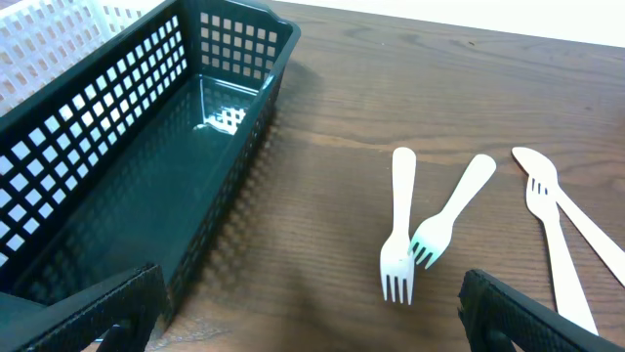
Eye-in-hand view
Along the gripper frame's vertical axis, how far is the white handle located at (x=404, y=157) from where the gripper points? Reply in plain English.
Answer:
The gripper's vertical error to the white handle located at (x=404, y=157), expressed in its own frame, is 0.046 m down.
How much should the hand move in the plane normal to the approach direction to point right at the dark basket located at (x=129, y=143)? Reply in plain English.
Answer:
In gripper coordinates, pointing the fingers straight at the dark basket located at (x=129, y=143) calls for a shift of 0.166 m to the left and 0.023 m down.
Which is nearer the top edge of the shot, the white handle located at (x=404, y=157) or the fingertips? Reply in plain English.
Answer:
The white handle located at (x=404, y=157) is nearer the top of the shot than the fingertips.
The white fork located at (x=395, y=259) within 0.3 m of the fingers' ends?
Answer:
yes
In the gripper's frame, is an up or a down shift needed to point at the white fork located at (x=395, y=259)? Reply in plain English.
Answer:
For pointing at the white fork located at (x=395, y=259), the required vertical shift in the gripper frame is down.
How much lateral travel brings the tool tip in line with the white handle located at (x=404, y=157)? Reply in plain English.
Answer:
The side-to-side move that centers the gripper on the white handle located at (x=404, y=157) is 0.094 m to the right.
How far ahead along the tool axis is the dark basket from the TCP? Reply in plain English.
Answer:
The approach-axis offset between the TCP and the dark basket is 0.201 m.
